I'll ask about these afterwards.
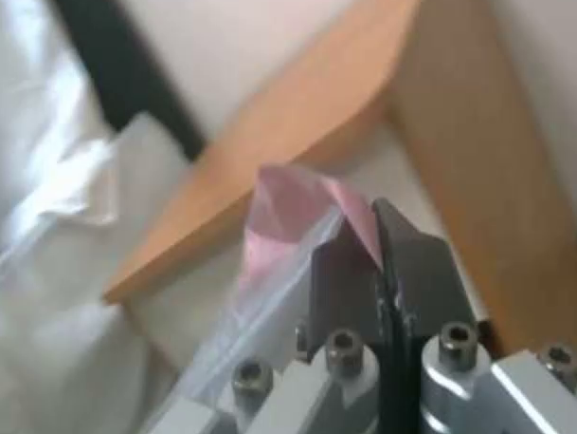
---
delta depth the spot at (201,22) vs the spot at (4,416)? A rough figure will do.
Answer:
approx. 0.28 m
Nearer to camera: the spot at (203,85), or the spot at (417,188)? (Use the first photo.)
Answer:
the spot at (417,188)
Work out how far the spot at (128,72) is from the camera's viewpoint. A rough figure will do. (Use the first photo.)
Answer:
approx. 0.76 m
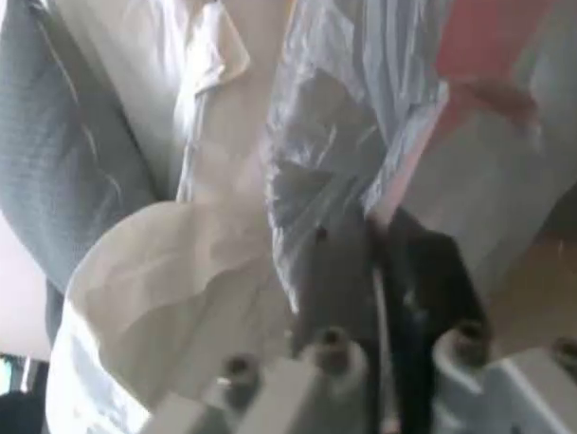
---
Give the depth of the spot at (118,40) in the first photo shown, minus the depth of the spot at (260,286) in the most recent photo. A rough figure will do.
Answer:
0.24 m
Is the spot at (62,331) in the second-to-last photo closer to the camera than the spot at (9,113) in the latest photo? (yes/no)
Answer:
yes
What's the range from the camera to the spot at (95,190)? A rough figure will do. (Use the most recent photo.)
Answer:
approx. 0.66 m
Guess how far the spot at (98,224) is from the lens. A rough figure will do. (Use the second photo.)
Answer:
approx. 0.65 m
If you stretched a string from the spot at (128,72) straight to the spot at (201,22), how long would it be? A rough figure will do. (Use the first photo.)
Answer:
approx. 0.14 m
